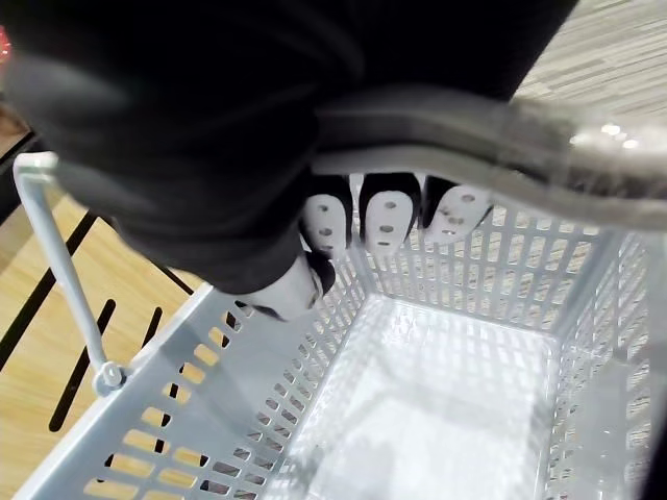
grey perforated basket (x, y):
489,271
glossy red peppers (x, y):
Glossy red peppers not visible.
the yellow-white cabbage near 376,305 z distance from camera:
No yellow-white cabbage in this image.
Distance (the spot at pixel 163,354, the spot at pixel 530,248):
10.4 inches.
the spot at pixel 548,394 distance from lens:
11.0 inches.
